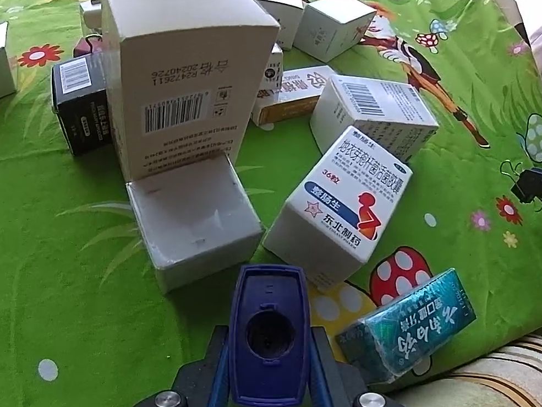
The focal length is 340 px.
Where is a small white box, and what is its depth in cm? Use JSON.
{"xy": [193, 227], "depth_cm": 12.4}
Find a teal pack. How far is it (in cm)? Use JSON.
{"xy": [406, 325], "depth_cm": 13.5}
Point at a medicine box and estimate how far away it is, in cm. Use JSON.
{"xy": [340, 209], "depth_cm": 13.6}
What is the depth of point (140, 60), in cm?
8.0
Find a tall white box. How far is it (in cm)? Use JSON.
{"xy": [184, 70], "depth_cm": 9.1}
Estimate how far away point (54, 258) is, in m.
0.14
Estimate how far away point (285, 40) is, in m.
0.23
